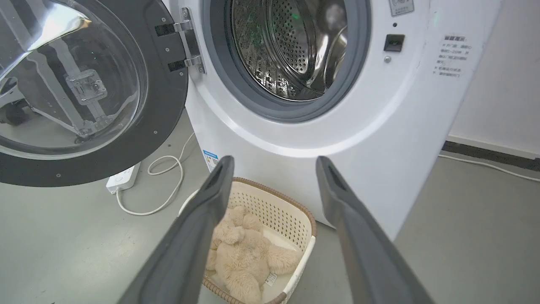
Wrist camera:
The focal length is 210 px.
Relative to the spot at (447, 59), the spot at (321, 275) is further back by 255 millimetres.
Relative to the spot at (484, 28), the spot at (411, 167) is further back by 131 millimetres.
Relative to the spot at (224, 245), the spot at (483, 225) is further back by 77 millimetres.
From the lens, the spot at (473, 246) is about 504 millimetres away.
